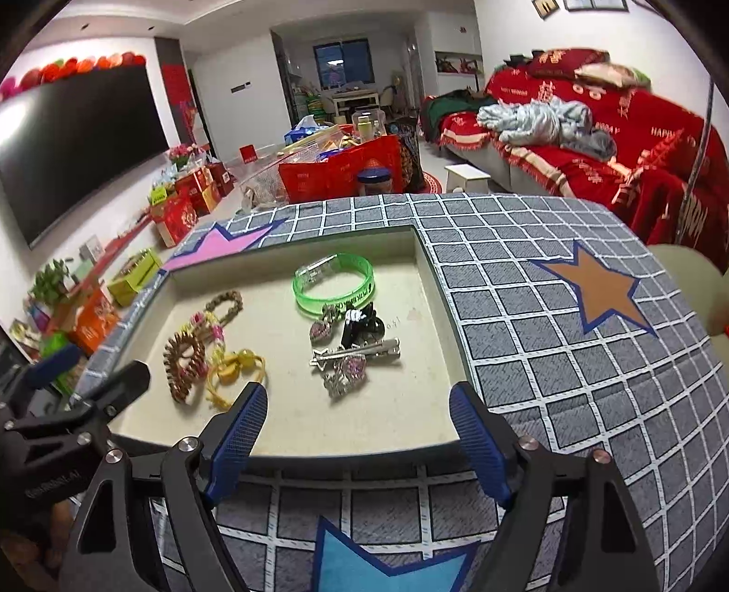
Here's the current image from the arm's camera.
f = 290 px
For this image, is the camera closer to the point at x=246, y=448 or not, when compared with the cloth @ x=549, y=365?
yes
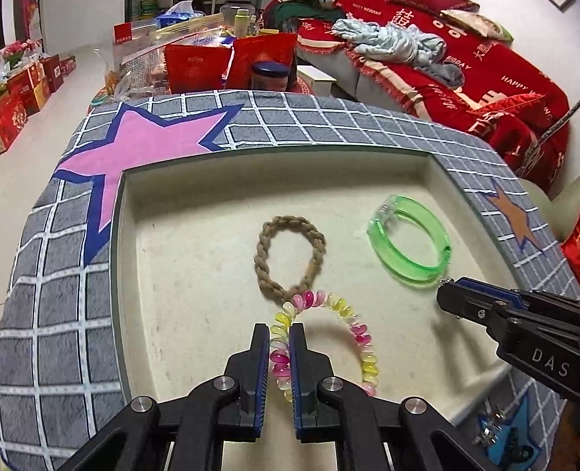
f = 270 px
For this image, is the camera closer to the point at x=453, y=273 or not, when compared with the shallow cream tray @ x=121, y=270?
no
